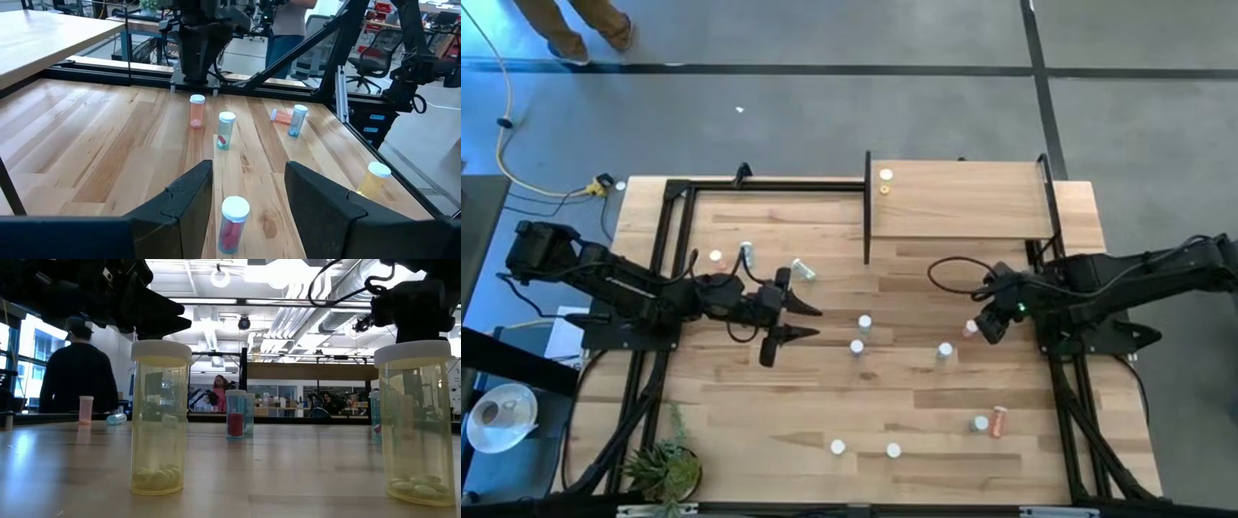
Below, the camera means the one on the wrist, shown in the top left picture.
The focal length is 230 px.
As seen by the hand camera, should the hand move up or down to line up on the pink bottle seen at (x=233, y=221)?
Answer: down
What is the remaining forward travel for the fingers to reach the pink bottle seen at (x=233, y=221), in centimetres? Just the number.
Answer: 7.8
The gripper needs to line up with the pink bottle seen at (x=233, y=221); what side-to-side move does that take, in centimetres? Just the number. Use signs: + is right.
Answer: -1.0
